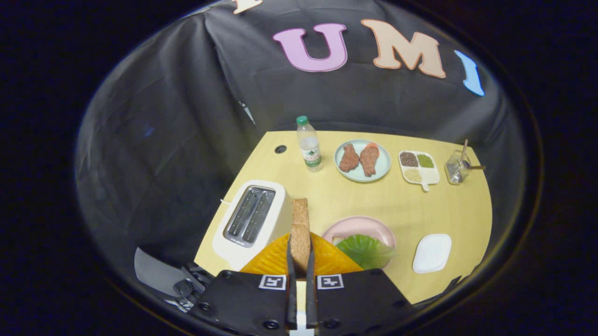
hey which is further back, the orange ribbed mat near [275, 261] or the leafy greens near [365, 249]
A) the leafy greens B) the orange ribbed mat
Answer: A)
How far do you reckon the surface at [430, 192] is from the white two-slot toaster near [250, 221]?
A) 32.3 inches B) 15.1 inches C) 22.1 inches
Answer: C)
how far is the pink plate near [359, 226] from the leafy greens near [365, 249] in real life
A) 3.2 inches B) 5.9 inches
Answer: A)
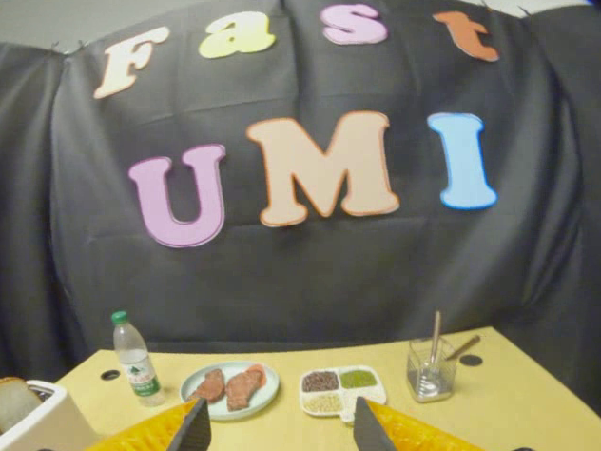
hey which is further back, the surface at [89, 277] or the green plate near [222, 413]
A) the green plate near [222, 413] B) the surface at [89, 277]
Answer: B)
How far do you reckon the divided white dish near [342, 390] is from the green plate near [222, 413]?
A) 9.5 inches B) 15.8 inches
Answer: A)
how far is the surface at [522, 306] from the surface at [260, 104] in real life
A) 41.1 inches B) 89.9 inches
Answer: A)
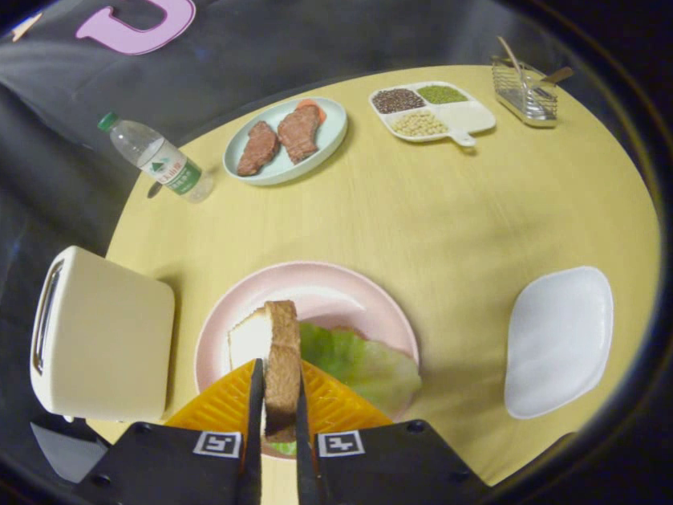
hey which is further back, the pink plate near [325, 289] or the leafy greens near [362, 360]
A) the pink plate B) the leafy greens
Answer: A)
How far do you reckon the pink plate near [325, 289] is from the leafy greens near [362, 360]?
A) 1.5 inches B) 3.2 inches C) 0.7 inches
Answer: B)
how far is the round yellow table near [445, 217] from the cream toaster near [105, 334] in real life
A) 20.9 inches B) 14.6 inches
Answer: B)
